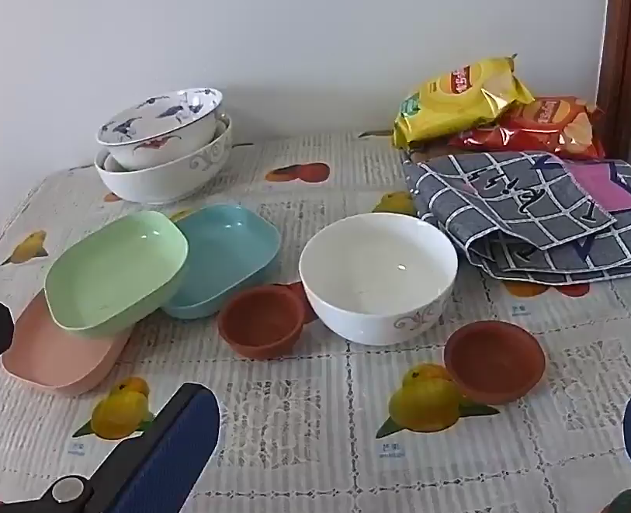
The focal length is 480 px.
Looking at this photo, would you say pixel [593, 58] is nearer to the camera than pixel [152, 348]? no
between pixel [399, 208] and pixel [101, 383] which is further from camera My answer is pixel [399, 208].
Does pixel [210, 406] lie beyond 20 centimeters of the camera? no
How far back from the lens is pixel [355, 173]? It's about 59.3 centimeters away.
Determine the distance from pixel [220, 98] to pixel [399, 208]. Roughly 28.0 centimeters in a straight line.
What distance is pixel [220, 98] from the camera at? I'd estimate 59.6 centimeters.
